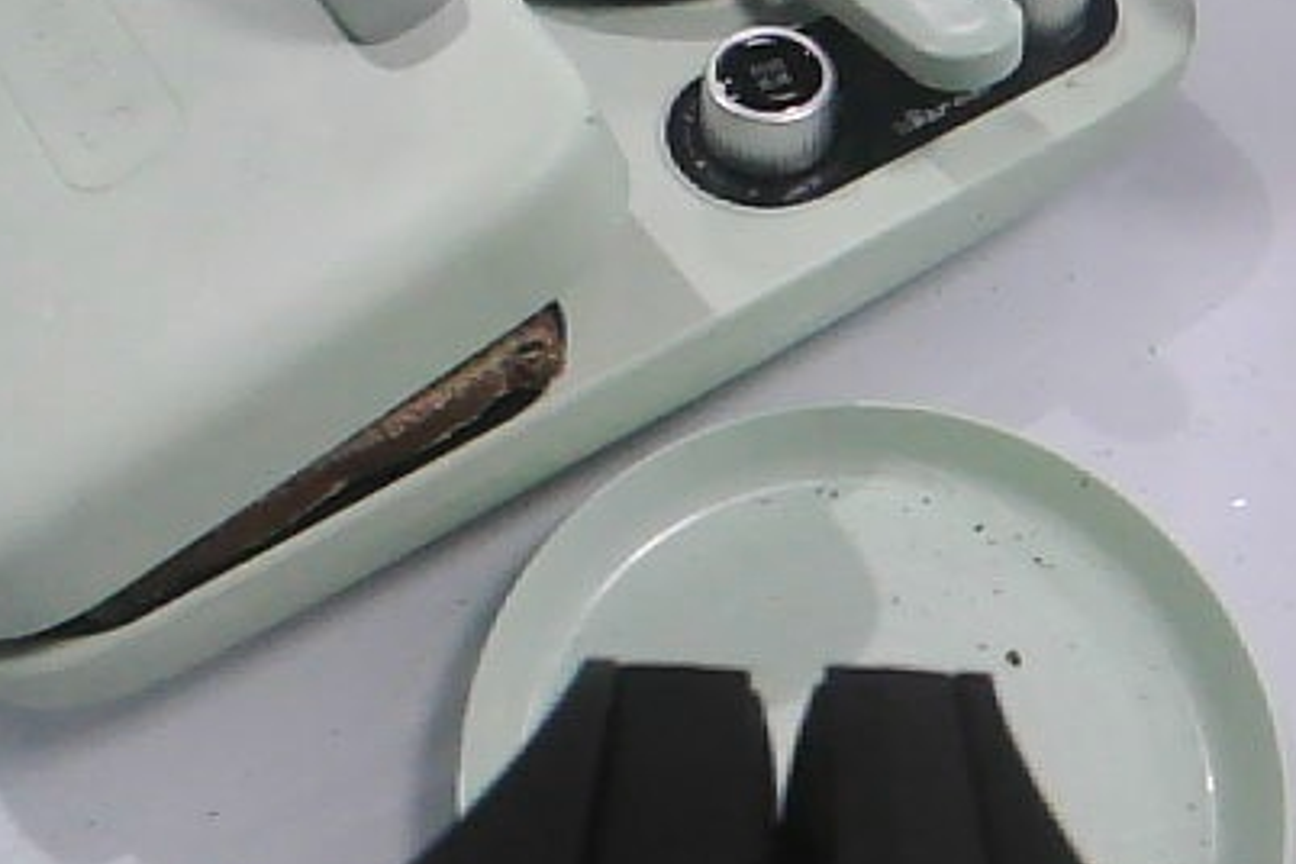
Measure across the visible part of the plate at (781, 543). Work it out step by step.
True span ≈ 18.0 cm
Opposite edges: (540, 554), (1281, 786)
Apparent span = √((1281 − 540)² + (786 − 554)²) = 776 px
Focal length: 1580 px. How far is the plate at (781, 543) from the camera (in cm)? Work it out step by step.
Distance = focal length × true span / apparent span = 1580 × 18.0 / 776 = 36.6 cm
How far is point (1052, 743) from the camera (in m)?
0.38
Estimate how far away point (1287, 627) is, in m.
0.40
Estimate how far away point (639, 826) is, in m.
0.09
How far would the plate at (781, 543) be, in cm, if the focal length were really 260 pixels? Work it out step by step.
Distance = focal length × true span / apparent span = 260 × 18.0 / 776 = 6.0 cm
